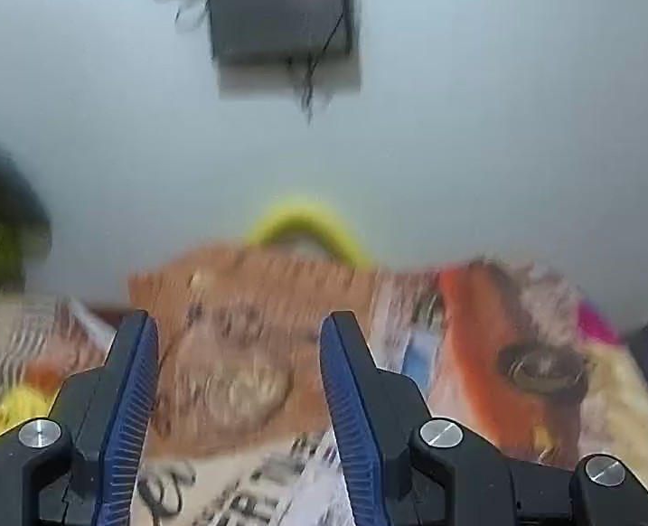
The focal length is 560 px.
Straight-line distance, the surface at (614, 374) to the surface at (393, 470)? Close to 2.6 feet.
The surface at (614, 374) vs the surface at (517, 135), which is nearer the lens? Pretty sure it's the surface at (614, 374).
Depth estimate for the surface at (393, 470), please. Depth: 0.3 feet.
